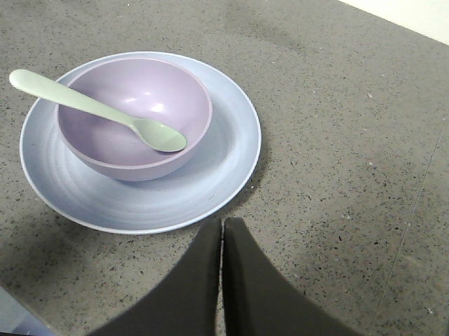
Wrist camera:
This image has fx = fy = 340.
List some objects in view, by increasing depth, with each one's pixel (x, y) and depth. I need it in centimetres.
light green spoon: [158, 136], 35.0 cm
light blue plate: [228, 155], 35.8 cm
light purple bowl: [164, 92], 37.8 cm

